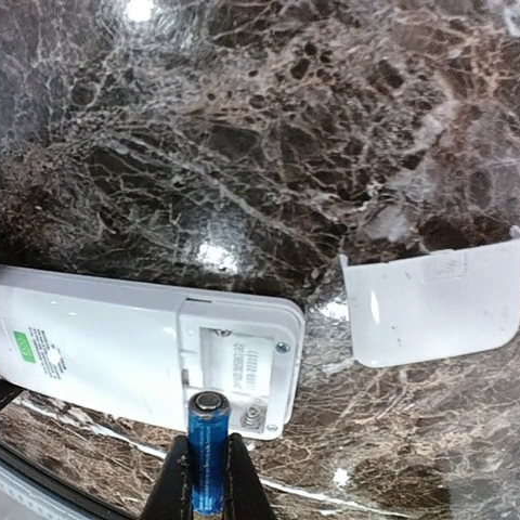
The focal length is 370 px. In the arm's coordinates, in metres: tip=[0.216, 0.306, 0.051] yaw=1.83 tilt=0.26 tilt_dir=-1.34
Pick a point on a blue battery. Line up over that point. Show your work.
Blue battery: pixel (208, 455)
Going straight down, the gripper lands at: (206, 449)
Error right in the image ≈ 0.002 m
Error up in the image ≈ 0.008 m
Image right, in the arm's axes = (cos(yaw), sin(yaw)) = (cos(1.83), sin(1.83)) = (-0.256, 0.967)
Image up, in the arm's axes = (-sin(yaw), cos(yaw)) = (-0.967, -0.256)
Move = error right × image right + error up × image up = 0.002 × (-0.256, 0.967) + 0.008 × (-0.967, -0.256) = (-0.008, 0.000) m
Goal = tip + move = (0.216, 0.306) + (-0.008, 0.000) = (0.208, 0.306) m
Distance to move = √((-0.008)² + 0.000²) = 0.008 m
Lined up to begin with (within 0.02 m)? 0.008 < 0.02, so yes
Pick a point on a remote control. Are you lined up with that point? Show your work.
Remote control: pixel (107, 347)
Going straight down, the gripper lands at: (206, 449)
Error right in the image ≈ -0.039 m
Error up in the image ≈ 0.012 m
Image right, in the arm's axes = (cos(yaw), sin(yaw)) = (cos(1.83), sin(1.83)) = (-0.256, 0.967)
Image up, in the arm's axes = (-sin(yaw), cos(yaw)) = (-0.967, -0.256)
Move = error right × image right + error up × image up = -0.039 × (-0.256, 0.967) + 0.012 × (-0.967, -0.256) = (-0.002, -0.041) m
Goal = tip + move = (0.216, 0.306) + (-0.002, -0.041) = (0.214, 0.265) m
Distance to move = √((-0.002)² + (-0.041)²) = 0.041 m
Lined up (within 0.02 m)? 0.041 ≥ 0.02, so no
